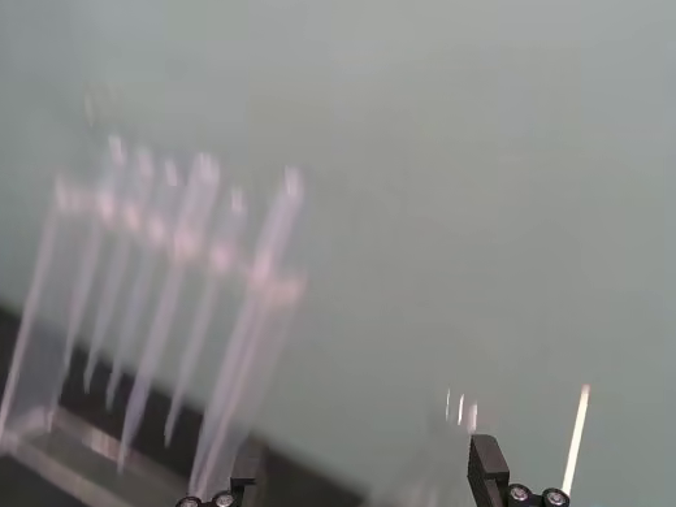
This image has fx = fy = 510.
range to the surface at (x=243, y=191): 29.2 inches
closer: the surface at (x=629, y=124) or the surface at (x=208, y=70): the surface at (x=629, y=124)
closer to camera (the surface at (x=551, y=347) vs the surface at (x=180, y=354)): the surface at (x=551, y=347)
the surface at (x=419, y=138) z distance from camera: 26.3 inches
